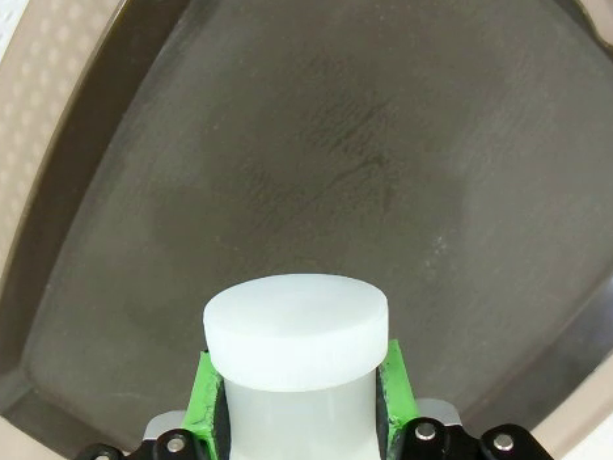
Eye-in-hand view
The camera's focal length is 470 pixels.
- In this image, which is closer: the spot at pixel (x=83, y=287) or the spot at pixel (x=330, y=304)?
= spot at pixel (x=330, y=304)
- Estimate depth: the spot at pixel (x=473, y=325). Answer in centimeters.
= 24
- Tell which is farther away: the spot at pixel (x=246, y=32) or the spot at pixel (x=287, y=380).
= spot at pixel (x=246, y=32)
- I want to know how far the spot at pixel (x=287, y=380) is from the spot at pixel (x=528, y=214). Answer in centimeters.
= 16
- distance camera the spot at pixel (x=436, y=83)
Answer in centimeters.
= 20
- Tell me the distance from the viewpoint to the spot at pixel (x=528, y=214). Answer in centimeters.
= 22
- How distant is the spot at pixel (x=436, y=83) from the spot at pixel (x=246, y=32), in centimeters?
= 8
- Can you measure the spot at pixel (x=473, y=325) to the spot at pixel (x=83, y=287), in centimeters?
= 21
